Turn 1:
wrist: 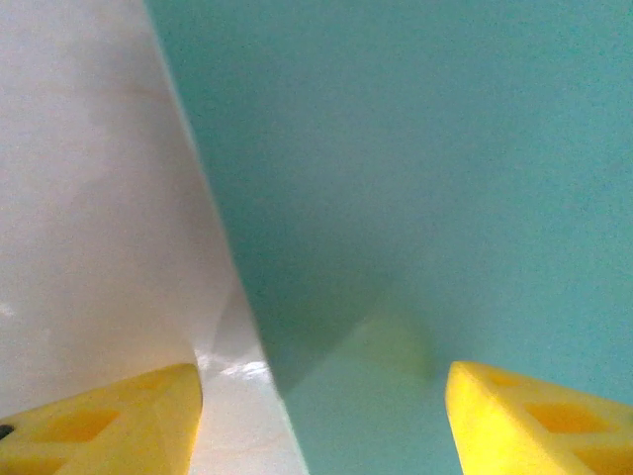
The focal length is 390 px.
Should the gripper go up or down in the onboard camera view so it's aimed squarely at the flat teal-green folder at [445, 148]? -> up
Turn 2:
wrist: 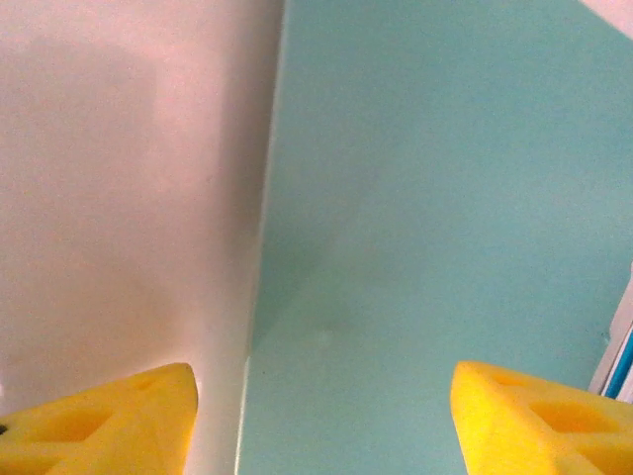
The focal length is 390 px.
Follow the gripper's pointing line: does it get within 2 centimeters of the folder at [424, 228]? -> no
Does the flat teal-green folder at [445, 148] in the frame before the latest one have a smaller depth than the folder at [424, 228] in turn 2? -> yes
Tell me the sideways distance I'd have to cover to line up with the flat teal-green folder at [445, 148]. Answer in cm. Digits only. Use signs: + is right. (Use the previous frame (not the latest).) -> +3.0
